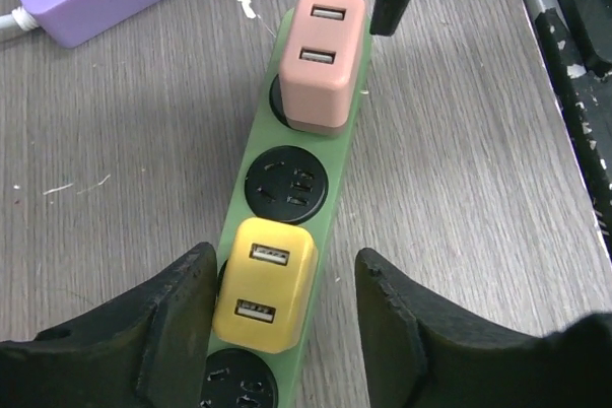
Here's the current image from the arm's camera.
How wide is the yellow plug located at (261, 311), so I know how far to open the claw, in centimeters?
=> 2.8 cm
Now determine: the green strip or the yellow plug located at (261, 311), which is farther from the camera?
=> the green strip
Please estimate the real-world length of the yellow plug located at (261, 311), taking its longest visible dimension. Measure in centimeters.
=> 3.9 cm
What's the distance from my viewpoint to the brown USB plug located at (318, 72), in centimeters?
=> 15.3 cm
